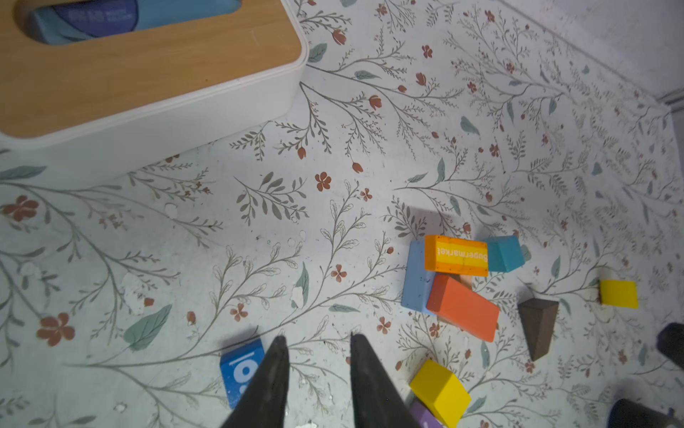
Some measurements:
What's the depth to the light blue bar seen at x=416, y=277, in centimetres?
Its depth is about 22 centimetres.

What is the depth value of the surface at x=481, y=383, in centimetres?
25 centimetres or so.

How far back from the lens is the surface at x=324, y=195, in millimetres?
About 222 millimetres from the camera.

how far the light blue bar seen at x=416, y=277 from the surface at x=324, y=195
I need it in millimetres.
Around 112 millimetres.

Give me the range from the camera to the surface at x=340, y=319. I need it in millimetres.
209 millimetres.

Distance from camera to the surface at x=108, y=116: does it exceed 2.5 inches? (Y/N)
Y

